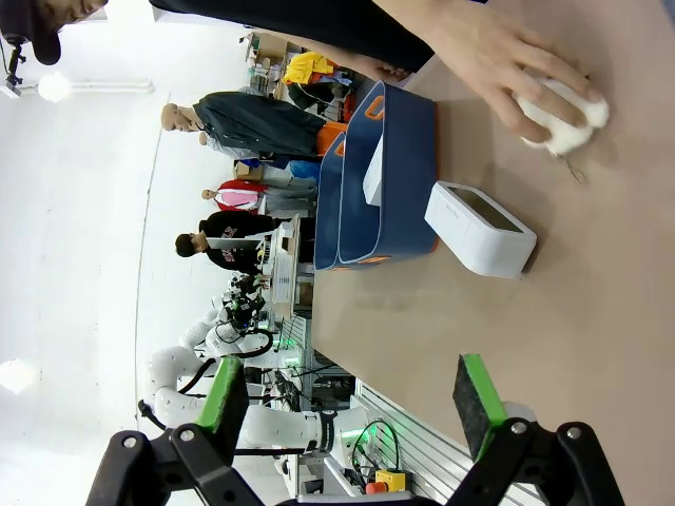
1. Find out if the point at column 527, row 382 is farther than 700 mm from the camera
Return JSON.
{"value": false}
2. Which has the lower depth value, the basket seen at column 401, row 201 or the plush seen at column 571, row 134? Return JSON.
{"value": "plush"}
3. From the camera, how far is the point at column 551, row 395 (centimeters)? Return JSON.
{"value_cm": 30.1}
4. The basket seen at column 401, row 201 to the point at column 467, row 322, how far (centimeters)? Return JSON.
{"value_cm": 18.5}
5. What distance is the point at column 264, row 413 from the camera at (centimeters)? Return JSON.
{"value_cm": 100.9}
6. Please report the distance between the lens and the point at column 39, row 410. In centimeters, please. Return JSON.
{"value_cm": 347.6}
